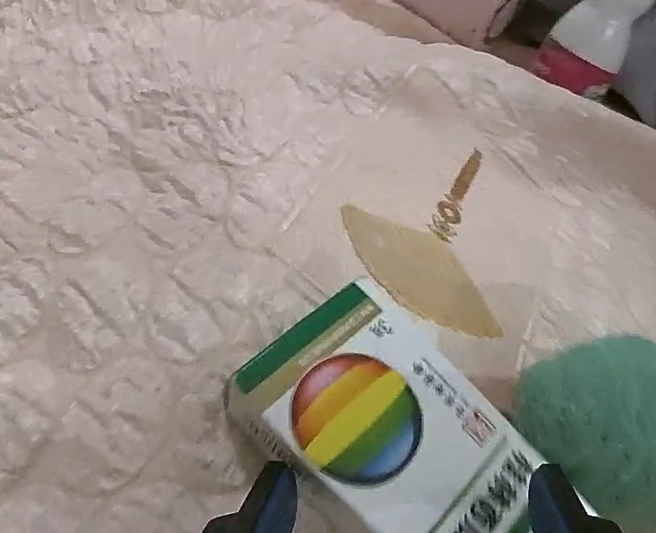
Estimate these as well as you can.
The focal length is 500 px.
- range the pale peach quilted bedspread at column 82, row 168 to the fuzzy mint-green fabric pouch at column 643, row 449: 21.1 cm
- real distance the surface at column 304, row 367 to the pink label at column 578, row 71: 25.1 cm
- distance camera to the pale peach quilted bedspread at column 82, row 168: 16.8 cm
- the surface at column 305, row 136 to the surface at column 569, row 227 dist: 13.3 cm
